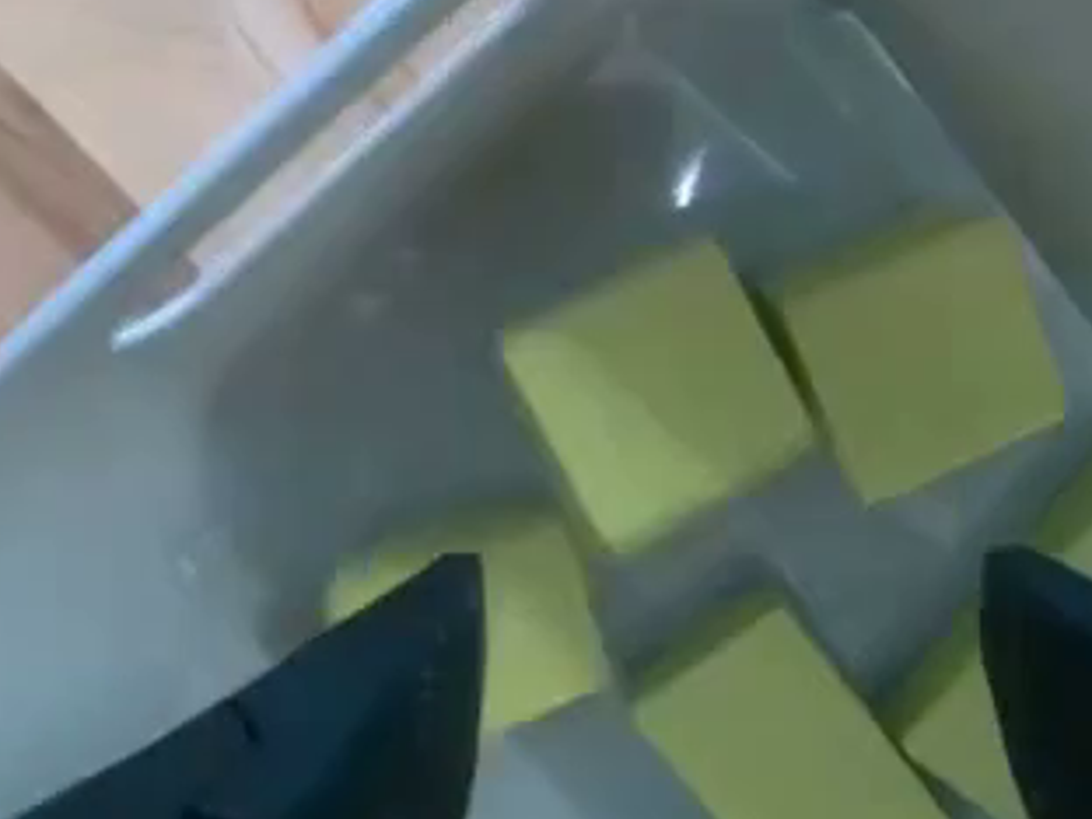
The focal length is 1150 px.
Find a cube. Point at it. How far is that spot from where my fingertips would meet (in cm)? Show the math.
Where the fingertips would meet: at (750, 599), depth ≈ 10.9 cm
Cube: at (915, 334), depth ≈ 15.8 cm
Forward = object depth - fingertip depth = 15.8 - 10.9 = 4.9 cm
Right of the fingertips ≈ 2.7 cm
Down from the fingertips ≈ -2.8 cm
Distance = √(forward² + right² + down²) = √(4.9² + 2.7² + (-2.8)²) = 6.3 cm
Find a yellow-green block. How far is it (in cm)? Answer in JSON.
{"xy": [750, 715], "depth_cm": 18.0}
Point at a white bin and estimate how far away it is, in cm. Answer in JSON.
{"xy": [1072, 29], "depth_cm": 12.4}
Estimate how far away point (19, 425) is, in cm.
10.7
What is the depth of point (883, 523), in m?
0.189
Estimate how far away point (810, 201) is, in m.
0.178
